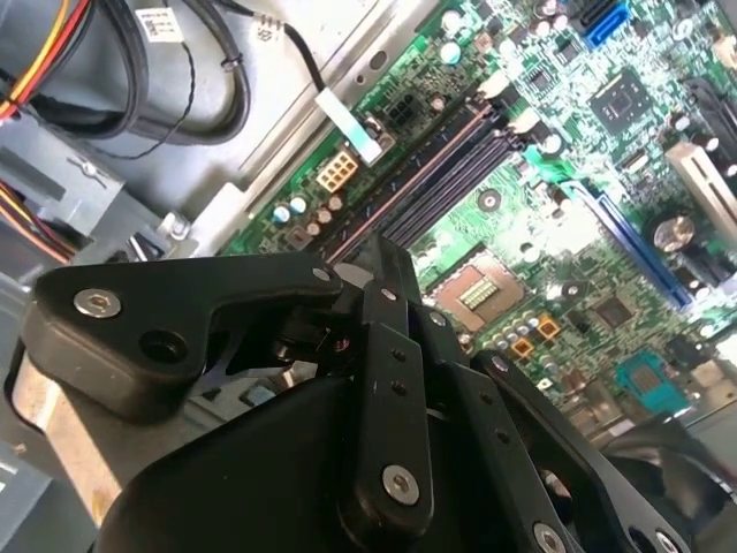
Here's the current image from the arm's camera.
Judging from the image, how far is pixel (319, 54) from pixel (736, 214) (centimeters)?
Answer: ~21.3 cm
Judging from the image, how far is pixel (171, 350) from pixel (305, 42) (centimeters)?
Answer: ~18.0 cm
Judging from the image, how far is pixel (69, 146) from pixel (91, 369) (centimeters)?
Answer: ~14.8 cm
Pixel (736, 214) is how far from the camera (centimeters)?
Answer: ~21.7 cm
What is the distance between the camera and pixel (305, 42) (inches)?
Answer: ~8.1 in
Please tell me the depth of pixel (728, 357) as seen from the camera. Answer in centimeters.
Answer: ~25.9 cm
